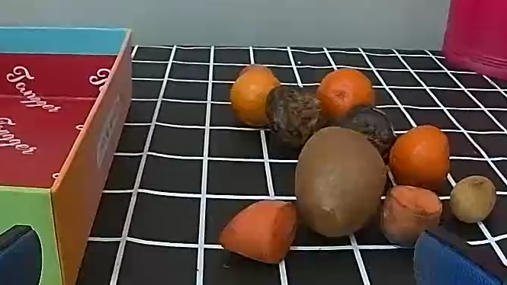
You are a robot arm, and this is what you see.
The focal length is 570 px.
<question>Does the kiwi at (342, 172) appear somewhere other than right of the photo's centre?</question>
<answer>No.</answer>
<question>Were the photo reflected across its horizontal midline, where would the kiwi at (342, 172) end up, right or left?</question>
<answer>Right.</answer>
